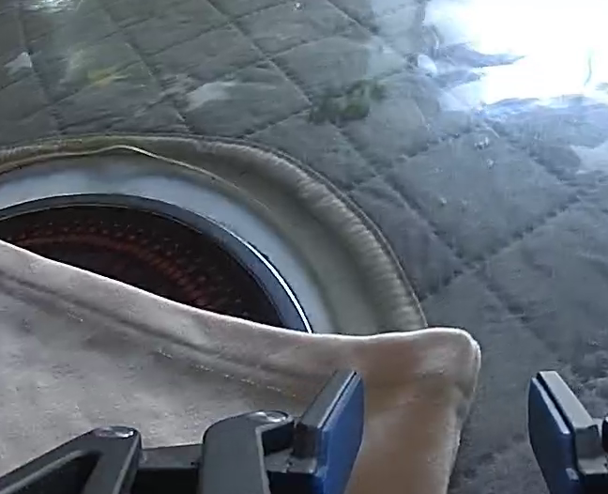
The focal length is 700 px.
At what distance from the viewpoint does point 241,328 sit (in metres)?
0.215

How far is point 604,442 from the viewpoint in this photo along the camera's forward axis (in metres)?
0.092

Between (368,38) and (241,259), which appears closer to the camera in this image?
(241,259)

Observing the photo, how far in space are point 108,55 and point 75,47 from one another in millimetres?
36

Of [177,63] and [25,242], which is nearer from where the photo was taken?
[25,242]

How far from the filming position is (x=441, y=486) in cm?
16.5

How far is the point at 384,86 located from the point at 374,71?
1.5cm

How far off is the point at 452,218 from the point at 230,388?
0.312 feet

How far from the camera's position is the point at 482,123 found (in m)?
0.270

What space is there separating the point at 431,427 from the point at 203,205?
0.433ft

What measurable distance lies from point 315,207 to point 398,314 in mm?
59

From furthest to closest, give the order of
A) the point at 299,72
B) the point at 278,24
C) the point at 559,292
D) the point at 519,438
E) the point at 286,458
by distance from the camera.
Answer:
the point at 278,24, the point at 299,72, the point at 559,292, the point at 519,438, the point at 286,458

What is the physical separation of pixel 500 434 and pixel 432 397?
21 mm

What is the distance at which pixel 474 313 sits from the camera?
204mm

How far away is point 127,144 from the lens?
30.7cm

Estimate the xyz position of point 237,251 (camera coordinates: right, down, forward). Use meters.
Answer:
(-0.023, 0.002, 0.245)

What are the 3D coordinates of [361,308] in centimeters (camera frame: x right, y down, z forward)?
(1.8, 1.9, 21.5)

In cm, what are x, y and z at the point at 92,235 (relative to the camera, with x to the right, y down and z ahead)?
(-8.4, -0.4, 26.8)

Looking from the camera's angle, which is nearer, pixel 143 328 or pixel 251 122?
pixel 143 328

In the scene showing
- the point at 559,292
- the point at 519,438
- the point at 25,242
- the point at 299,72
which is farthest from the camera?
the point at 299,72

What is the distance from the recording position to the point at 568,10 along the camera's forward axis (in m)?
0.325

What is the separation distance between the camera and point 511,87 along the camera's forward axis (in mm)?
284

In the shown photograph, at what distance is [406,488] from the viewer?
0.547 feet
